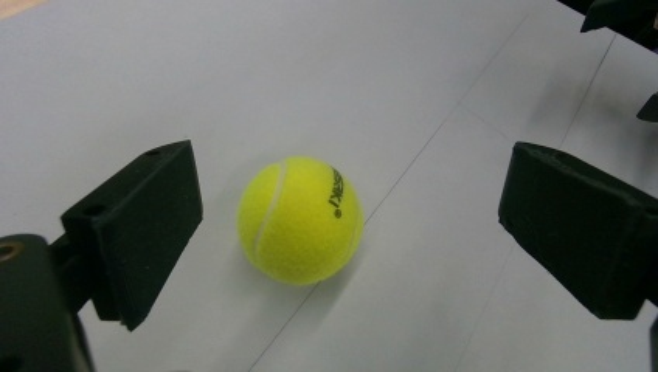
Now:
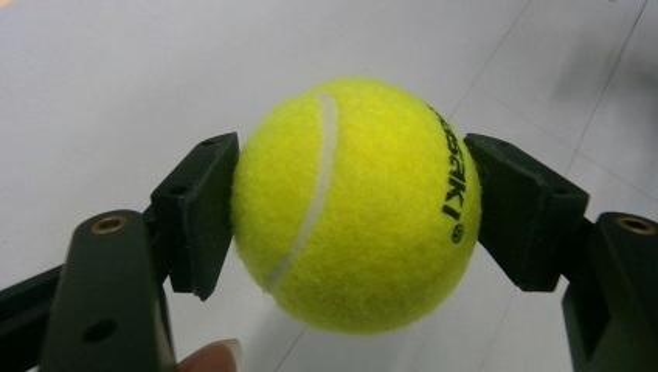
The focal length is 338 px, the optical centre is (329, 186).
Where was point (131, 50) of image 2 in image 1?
[148, 50]
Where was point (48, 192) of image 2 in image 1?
[61, 170]
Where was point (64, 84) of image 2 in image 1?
[84, 75]
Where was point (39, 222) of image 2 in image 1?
[50, 196]
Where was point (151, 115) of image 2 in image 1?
[163, 108]
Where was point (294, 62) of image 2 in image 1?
[297, 72]
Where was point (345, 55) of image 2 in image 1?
[344, 69]
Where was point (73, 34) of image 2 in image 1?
[96, 32]
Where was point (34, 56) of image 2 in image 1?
[58, 48]
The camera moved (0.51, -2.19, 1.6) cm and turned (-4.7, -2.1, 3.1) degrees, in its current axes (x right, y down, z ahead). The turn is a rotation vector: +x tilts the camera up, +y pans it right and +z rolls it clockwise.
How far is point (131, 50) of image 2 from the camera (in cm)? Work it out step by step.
Same point in image 1: (148, 50)
Lens distortion: small
Corrected for the turn = (148, 50) rotated by (4.7, 2.1, -3.1) degrees = (150, 30)
Shift in y = 30 - 50 = -20 px
Pixels from centre = 30 - 186 = -156 px
Depth = (focal length · move down - pixels from centre · move ahead) / shift = (338 · (-2.19) - (-156) · 1.6) / (-20) = (-740.22 - (-249.6)) / (-20) = -490.62 / (-20) = 24.5 cm
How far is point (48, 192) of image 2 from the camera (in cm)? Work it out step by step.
Same point in image 1: (61, 170)
Lens distortion: small
Corrected for the turn = (61, 170) rotated by (4.7, 2.1, -3.1) degrees = (78, 157)
Shift in y = 157 - 192 = -35 px
Pixels from centre = 157 - 186 = -29 px
Depth = (focal length · move down - pixels from centre · move ahead) / shift = (338 · (-2.19) - (-29) · 1.6) / (-35) = (-740.22 - (-46.4)) / (-35) = -693.82 / (-35) = 19.8 cm
